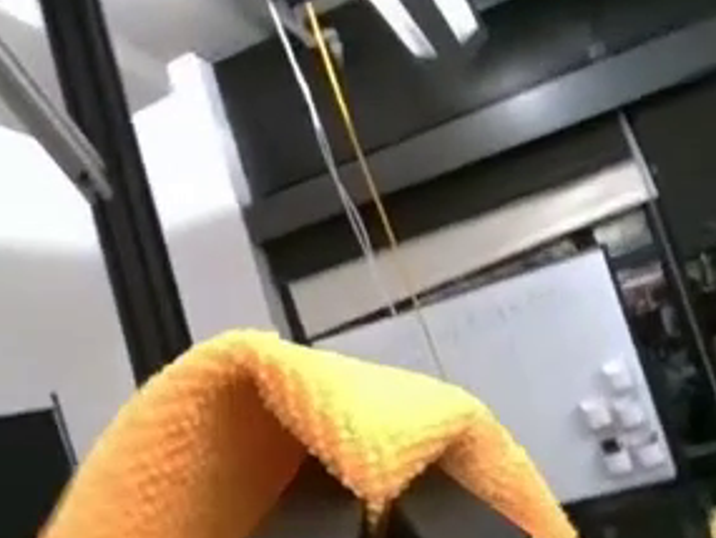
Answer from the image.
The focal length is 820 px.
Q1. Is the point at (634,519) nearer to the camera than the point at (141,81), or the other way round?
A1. Of the point at (141,81) and the point at (634,519), nearest the camera position is the point at (634,519).

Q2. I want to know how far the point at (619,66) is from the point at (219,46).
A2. As the crow flies, the point at (619,66) to the point at (219,46) is 1.99m.

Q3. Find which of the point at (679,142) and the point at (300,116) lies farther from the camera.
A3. Of the pair the point at (679,142) and the point at (300,116), the one farther out is the point at (300,116).

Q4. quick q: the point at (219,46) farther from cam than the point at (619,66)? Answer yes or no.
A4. yes

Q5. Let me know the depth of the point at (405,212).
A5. The z-distance from the camera to the point at (405,212) is 3.84m.

